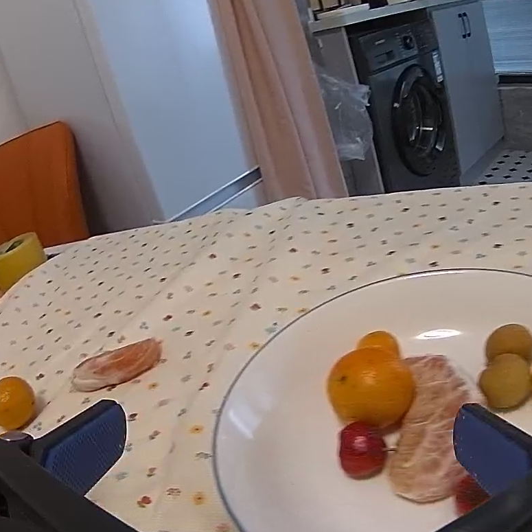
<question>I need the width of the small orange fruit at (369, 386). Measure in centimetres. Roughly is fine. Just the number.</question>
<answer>4</answer>
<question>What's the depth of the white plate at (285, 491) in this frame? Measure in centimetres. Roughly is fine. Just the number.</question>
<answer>22</answer>
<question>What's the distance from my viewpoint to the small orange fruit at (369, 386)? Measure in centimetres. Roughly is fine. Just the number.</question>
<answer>23</answer>
